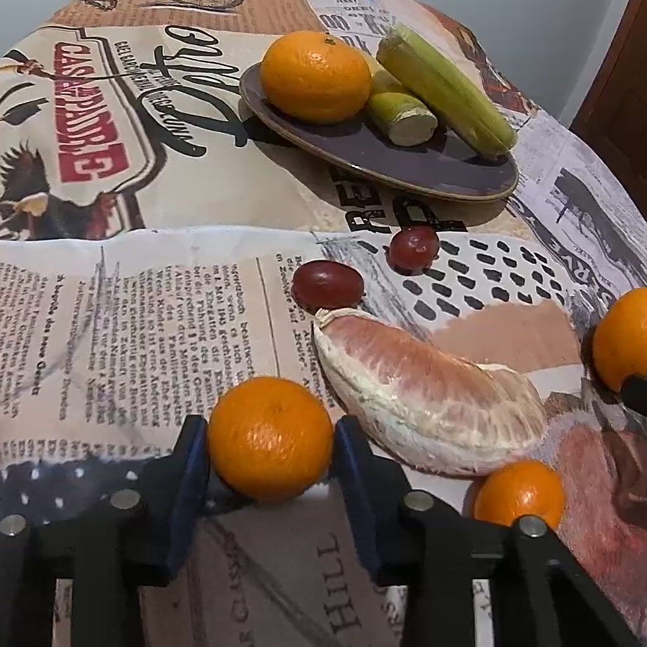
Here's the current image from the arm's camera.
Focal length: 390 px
Would turning the camera left swing it away from or toward the peeled pale pink pomelo segment?
A. toward
B. away from
B
If an object sitting exactly at the photo's centre swapped places with the peeled pale pink pomelo segment, which way would the peeled pale pink pomelo segment move, left or right?
A. right
B. left
B
